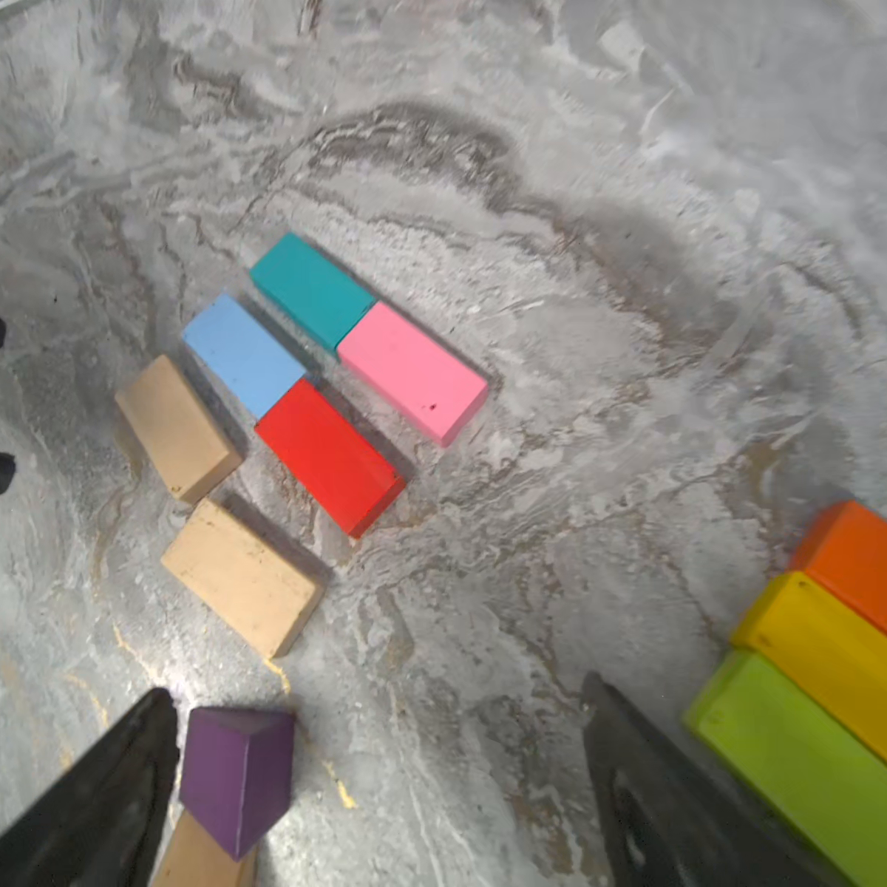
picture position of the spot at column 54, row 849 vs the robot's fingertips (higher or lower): Lower.
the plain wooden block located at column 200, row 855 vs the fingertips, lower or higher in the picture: Lower.
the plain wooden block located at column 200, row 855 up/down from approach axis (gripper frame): Down: 8 centimetres.
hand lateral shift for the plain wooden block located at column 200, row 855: Left: 5 centimetres.
